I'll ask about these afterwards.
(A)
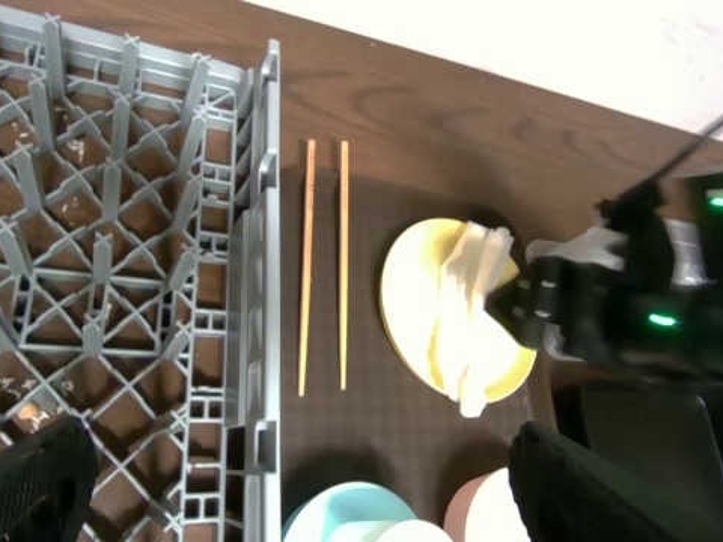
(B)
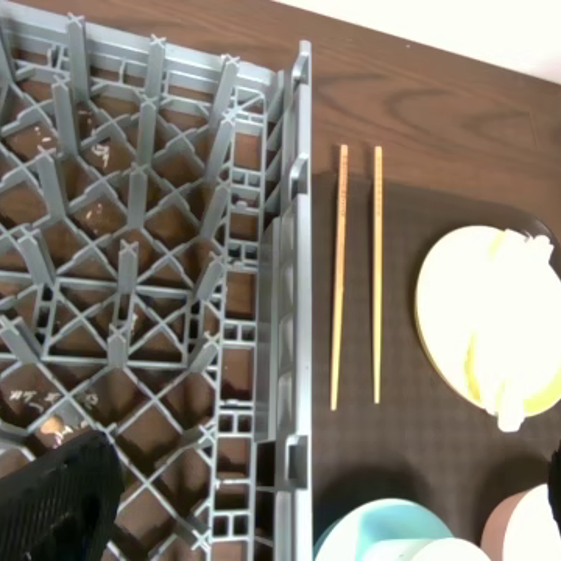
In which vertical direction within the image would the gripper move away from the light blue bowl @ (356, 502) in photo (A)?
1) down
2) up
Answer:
2
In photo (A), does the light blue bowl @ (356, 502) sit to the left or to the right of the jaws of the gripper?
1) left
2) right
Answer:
2
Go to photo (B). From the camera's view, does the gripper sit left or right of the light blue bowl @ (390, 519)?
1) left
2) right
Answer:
1
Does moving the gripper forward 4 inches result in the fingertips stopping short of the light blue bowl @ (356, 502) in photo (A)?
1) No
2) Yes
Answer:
2
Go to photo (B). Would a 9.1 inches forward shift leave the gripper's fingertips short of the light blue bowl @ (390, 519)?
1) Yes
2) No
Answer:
2
